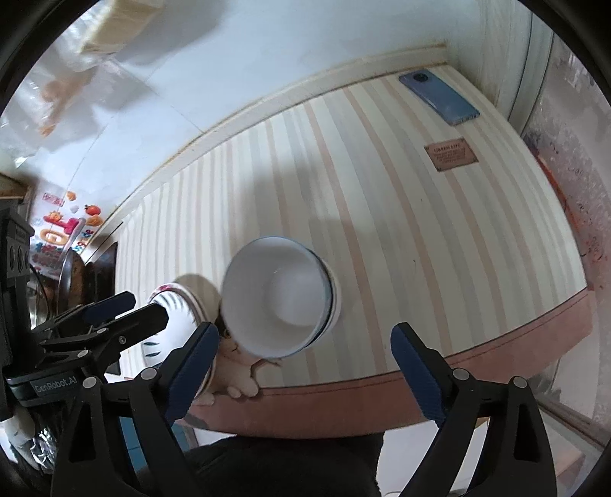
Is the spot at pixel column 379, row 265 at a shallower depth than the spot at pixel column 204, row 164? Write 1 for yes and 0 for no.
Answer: 1
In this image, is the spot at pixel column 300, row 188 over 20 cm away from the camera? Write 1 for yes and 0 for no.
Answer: 1
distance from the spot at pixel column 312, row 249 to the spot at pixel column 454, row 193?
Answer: 21.2 cm.
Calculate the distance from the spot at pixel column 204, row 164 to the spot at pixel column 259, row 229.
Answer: 23.6 cm.
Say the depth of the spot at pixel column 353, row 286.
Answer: 29.2 cm.
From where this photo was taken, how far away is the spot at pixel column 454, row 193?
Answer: 26.3 cm.
